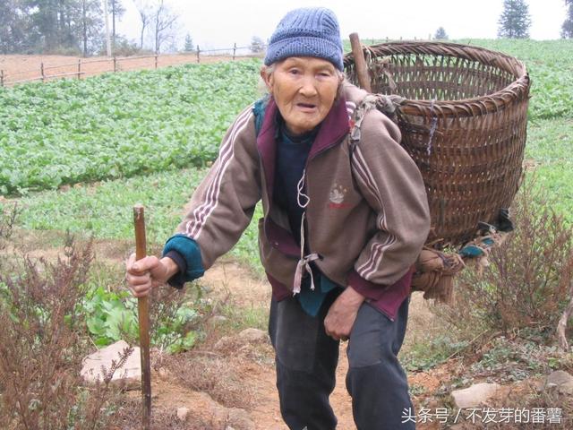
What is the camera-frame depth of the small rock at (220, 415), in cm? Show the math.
Edges: (218, 403), (218, 429)
Physical span parallel to the image plane ≈ 12.8 cm
Span in the image = 429 - 403 = 26 px
Focal length ≈ 780 px
Depth = focal length × physical span / span in the image = 780 × 12.8 / 26 = 384.0 cm
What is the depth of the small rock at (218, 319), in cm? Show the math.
Edges: (208, 319), (227, 319)
Physical span parallel to the image plane ≈ 12.9 cm
Span in the image = 227 - 208 = 19 px
Depth = focal length × physical span / span in the image = 780 × 12.9 / 19 = 529.6 cm
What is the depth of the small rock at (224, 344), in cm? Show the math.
Edges: (214, 343), (232, 343)
Physical span parallel to the image plane ≈ 11.2 cm
Span in the image = 232 - 214 = 18 px
Depth = focal length × physical span / span in the image = 780 × 11.2 / 18 = 485.3 cm
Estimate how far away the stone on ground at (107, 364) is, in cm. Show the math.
Edges: (80, 371), (141, 370)
Physical span parallel to the image plane ≈ 31.9 cm
Span in the image = √((141 - 80)² + (371 - 370)²) = 61 px
Depth = focal length × physical span / span in the image = 780 × 31.9 / 61 = 407.9 cm
